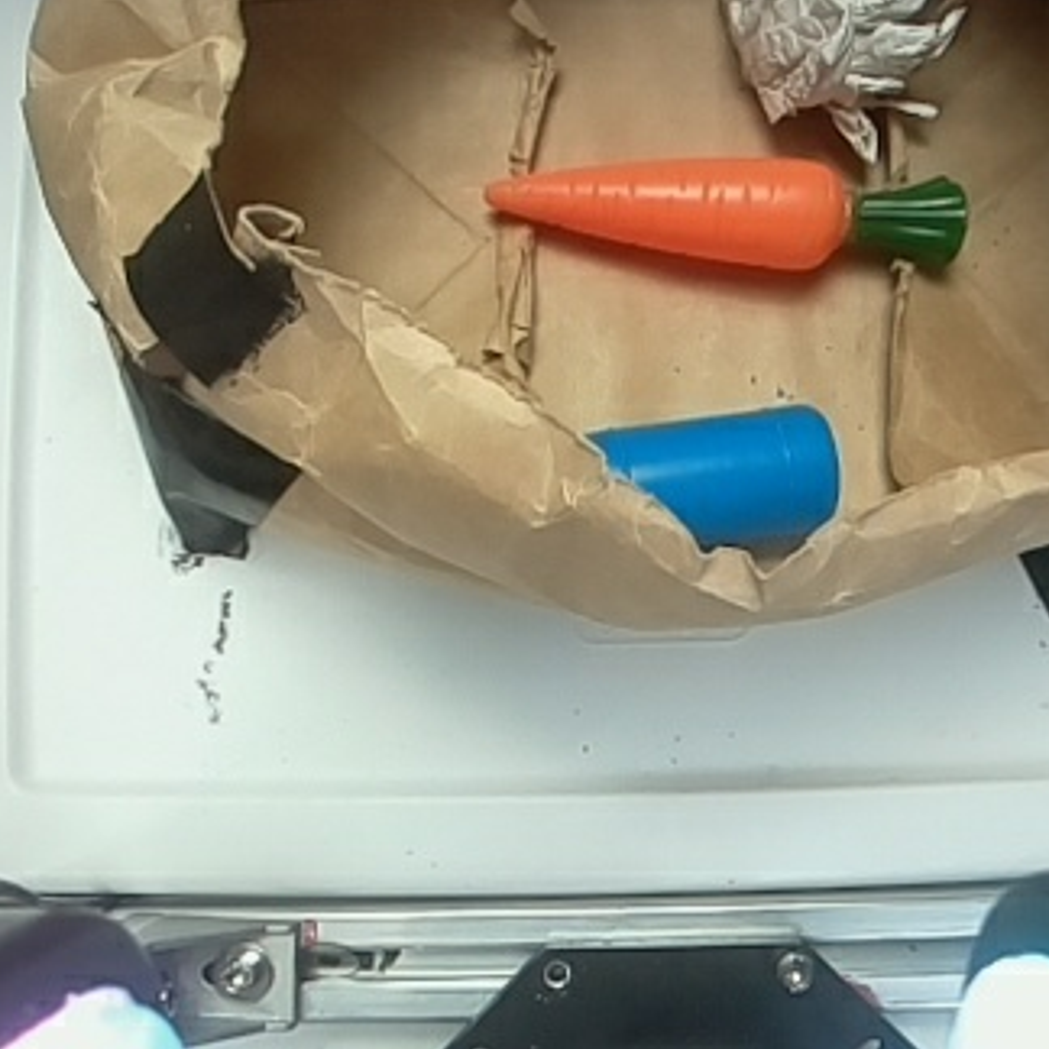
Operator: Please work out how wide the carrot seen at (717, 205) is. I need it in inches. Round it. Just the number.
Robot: 1
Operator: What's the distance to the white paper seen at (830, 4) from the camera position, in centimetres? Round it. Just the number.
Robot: 26
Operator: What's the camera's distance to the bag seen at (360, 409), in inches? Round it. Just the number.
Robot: 7
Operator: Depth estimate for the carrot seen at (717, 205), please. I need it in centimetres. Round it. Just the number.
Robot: 28
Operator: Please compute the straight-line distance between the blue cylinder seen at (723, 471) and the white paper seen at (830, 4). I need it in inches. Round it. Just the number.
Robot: 5
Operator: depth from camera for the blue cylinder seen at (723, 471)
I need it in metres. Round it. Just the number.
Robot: 0.27
